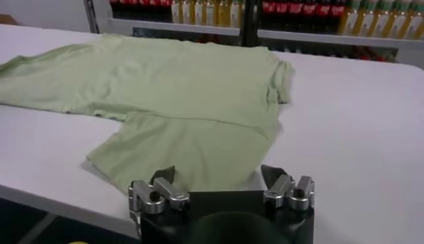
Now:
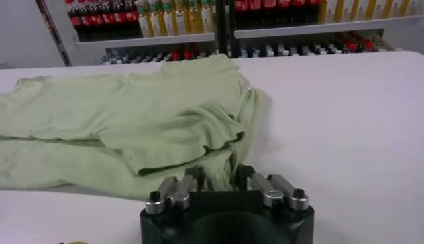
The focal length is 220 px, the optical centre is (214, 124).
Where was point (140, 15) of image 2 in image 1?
[173, 2]
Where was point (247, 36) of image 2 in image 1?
[269, 36]
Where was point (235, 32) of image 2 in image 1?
[258, 30]
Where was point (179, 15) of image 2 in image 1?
[210, 7]
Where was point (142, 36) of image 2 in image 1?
[171, 21]
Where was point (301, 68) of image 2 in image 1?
[316, 65]
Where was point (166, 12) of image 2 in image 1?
[198, 3]
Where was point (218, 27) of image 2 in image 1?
[244, 24]
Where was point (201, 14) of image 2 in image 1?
[230, 9]
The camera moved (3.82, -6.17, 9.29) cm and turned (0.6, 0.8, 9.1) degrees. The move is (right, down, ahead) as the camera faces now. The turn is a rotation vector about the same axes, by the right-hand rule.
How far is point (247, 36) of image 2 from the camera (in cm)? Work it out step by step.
In image 1: (269, 36)
Lens distortion: small
Corrected for the turn = (269, 36) rotated by (-0.6, -0.8, -9.1) degrees = (251, 32)
Parallax in x = 251 - 247 = 4 px, too small to triangulate
Depth by eye: about 115.0 cm
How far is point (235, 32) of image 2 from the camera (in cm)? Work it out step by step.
In image 1: (258, 30)
Lens distortion: small
Corrected for the turn = (258, 30) rotated by (-0.6, -0.8, -9.1) degrees = (240, 27)
Parallax in x = 240 - 235 = 5 px, too small to triangulate
Depth by eye: about 113.3 cm
